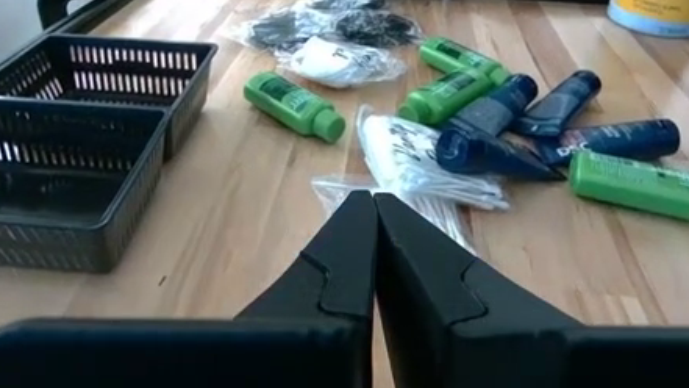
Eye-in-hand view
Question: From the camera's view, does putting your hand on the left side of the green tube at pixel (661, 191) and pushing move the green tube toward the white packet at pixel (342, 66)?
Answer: no

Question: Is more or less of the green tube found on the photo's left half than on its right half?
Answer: less

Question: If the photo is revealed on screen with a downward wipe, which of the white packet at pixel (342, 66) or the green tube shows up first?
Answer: the white packet

